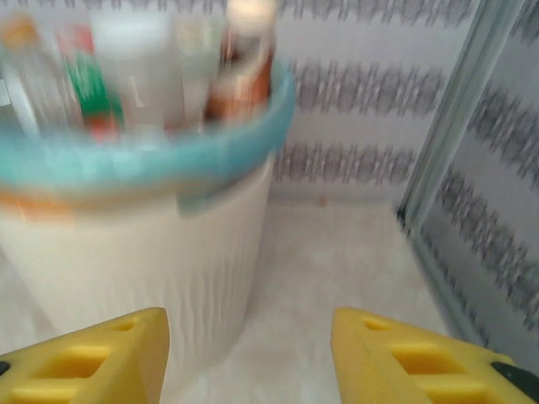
20 centimeters forward along the gripper axis — would that still leave it short of the bin seen at 140,241? (yes/no)
No.
On which side, left or right, of the fingers is the bin seen at 140,241?
left
